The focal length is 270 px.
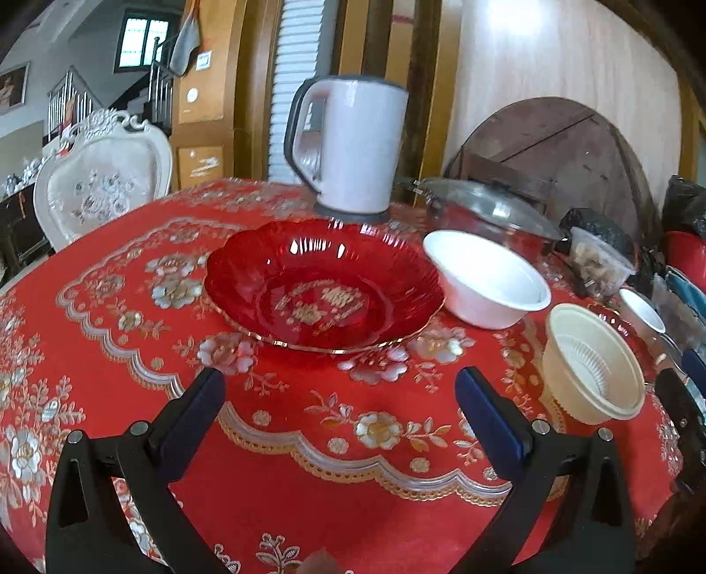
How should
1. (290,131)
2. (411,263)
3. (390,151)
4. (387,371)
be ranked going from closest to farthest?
1. (387,371)
2. (411,263)
3. (290,131)
4. (390,151)

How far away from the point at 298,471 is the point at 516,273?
0.310 meters

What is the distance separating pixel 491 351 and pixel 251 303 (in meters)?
0.229

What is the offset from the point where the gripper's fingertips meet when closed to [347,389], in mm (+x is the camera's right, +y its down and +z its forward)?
(6, 36, 53)

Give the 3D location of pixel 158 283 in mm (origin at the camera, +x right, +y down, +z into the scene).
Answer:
(-203, -7, 257)

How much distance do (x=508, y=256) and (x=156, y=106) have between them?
13.304ft

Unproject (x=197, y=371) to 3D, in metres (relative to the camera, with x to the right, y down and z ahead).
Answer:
(-0.106, 0.061, 0.176)

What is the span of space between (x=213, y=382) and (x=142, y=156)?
875 mm

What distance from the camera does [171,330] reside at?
8.06 inches

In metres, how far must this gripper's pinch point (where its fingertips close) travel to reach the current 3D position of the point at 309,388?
0.064

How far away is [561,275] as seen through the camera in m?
0.401

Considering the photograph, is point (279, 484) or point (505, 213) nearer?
point (279, 484)

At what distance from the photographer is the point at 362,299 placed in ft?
0.877

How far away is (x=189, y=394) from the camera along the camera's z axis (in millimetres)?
80

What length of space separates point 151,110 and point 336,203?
3.872 meters

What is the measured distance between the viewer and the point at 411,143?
930 millimetres

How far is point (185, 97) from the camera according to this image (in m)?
0.855

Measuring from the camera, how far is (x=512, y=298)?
27.7 centimetres

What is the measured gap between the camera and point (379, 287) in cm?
28.0

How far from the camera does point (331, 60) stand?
2.522ft

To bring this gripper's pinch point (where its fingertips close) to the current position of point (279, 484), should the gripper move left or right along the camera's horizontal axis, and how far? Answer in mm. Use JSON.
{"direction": "left", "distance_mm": 33}

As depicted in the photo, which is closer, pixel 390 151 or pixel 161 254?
pixel 161 254

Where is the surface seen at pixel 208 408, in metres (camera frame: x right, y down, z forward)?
(-0.049, 0.044, 0.086)

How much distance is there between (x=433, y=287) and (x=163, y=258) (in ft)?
1.060

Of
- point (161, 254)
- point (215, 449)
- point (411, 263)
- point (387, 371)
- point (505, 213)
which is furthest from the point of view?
point (505, 213)

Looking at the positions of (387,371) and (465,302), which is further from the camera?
(465,302)

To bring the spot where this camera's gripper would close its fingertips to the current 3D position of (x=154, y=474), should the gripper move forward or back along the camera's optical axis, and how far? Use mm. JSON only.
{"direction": "back", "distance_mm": 86}
